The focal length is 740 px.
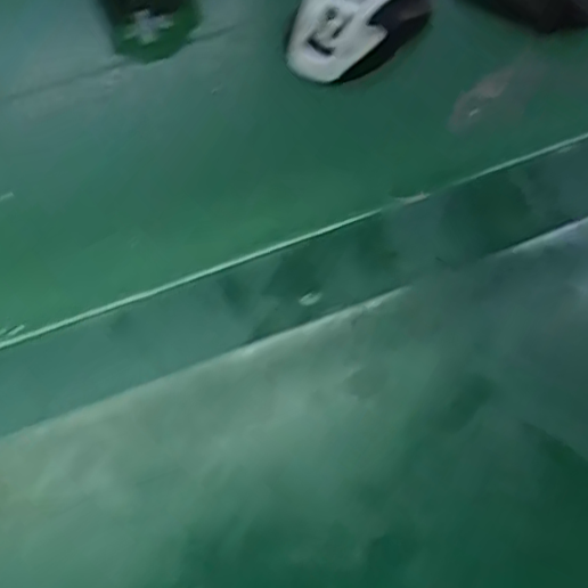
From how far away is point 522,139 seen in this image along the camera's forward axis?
490mm

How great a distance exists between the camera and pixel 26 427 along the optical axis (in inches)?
15.30

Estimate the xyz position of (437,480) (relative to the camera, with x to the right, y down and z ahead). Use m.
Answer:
(0.074, 0.096, 0.384)

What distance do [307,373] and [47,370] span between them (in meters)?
0.140

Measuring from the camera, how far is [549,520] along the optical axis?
0.375 metres

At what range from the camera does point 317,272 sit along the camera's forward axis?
0.429m

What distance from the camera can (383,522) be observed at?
1.232ft

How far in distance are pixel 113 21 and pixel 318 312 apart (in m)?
0.279

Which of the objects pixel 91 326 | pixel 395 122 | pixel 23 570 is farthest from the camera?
pixel 395 122

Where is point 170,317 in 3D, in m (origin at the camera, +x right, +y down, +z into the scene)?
(-0.070, 0.013, 0.415)

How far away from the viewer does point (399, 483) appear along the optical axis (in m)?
0.383

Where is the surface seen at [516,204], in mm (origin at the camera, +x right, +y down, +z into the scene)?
(132, -53, 439)

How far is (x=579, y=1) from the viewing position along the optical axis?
46.1 cm

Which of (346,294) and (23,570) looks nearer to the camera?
(23,570)

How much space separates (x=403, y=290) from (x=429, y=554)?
142 millimetres

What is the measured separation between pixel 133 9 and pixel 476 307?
32.1cm

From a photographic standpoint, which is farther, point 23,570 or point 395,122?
point 395,122

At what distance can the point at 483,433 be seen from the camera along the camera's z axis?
0.389 meters

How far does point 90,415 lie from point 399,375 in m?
0.166

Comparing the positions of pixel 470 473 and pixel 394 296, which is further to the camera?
pixel 394 296

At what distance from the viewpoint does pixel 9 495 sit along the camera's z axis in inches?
14.86

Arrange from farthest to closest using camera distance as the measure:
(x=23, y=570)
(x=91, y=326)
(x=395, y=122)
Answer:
(x=395, y=122)
(x=91, y=326)
(x=23, y=570)

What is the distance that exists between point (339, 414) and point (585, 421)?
5.29 inches
